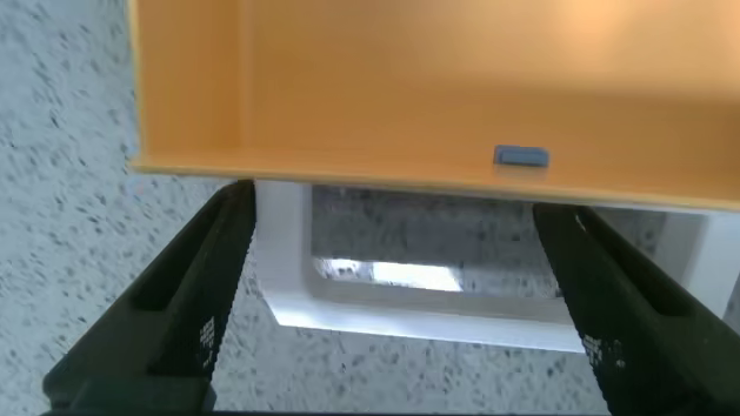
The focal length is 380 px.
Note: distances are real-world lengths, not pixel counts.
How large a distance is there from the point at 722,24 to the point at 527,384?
0.157 metres

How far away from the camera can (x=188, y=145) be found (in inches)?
4.27

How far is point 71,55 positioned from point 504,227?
0.185 metres

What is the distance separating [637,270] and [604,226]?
0.54 inches

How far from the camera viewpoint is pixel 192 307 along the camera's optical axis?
3.02 inches

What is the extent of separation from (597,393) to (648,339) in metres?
0.128

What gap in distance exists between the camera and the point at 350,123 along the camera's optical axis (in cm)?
14.1

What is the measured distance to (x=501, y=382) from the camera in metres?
0.173

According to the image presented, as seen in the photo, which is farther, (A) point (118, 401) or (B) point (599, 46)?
(B) point (599, 46)

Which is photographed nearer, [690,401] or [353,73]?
[690,401]

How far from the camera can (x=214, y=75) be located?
0.394 ft

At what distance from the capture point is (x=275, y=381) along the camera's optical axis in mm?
180

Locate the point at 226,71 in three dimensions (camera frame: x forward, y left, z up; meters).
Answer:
(0.127, 0.048, 0.046)

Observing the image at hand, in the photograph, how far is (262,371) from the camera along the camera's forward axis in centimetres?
17.9

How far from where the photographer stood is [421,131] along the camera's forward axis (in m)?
0.139

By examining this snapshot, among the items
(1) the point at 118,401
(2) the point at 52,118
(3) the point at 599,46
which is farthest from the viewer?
(2) the point at 52,118

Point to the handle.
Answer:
[465, 284]

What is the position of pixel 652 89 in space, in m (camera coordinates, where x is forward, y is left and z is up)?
(0.134, -0.099, 0.042)
